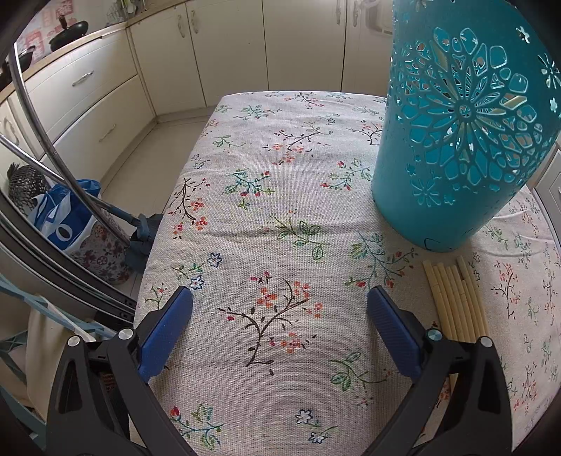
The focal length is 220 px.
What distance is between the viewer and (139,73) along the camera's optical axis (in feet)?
2.62

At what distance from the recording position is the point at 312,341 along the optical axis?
3.94 inches

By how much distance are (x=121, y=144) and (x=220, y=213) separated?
115.8 centimetres

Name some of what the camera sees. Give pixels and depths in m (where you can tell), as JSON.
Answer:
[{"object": "tall teal perforated holder", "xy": [459, 126]}, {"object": "blue bag", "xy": [67, 218]}, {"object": "floral tablecloth", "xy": [281, 182], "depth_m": 0.165}, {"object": "metal pole", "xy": [53, 151]}]

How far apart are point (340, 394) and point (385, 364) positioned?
0.03 meters

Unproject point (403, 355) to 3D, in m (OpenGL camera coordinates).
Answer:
(0.050, -0.051, -0.065)

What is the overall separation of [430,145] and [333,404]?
138 mm

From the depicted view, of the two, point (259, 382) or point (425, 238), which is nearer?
point (259, 382)

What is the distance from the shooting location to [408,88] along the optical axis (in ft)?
0.25

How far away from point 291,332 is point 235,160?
0.15 metres

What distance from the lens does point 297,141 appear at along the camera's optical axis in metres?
0.20

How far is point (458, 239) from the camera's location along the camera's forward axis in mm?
110

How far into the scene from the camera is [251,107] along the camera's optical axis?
244 mm

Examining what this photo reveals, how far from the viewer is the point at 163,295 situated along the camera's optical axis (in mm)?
114

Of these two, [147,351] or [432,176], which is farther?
[432,176]

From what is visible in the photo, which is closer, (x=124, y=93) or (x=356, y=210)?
(x=356, y=210)

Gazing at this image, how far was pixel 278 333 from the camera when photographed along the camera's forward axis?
0.10m

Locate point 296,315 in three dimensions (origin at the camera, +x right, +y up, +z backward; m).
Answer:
(0.009, -0.047, -0.109)
